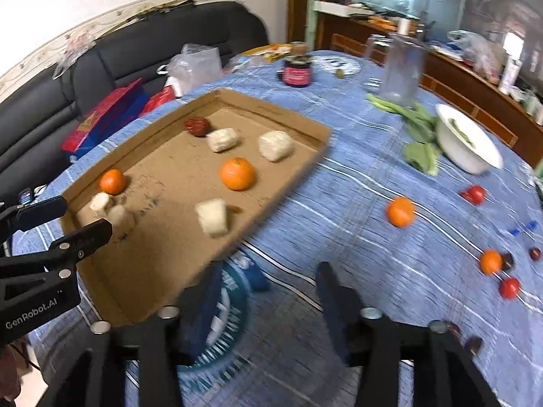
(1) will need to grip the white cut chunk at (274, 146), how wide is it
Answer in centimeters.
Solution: 4.1
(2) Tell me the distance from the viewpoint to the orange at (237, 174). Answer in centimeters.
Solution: 24.0
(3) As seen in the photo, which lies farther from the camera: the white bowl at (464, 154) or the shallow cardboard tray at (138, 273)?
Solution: white bowl
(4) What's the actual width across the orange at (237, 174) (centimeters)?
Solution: 3.7
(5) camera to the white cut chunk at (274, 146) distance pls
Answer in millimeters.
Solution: 266
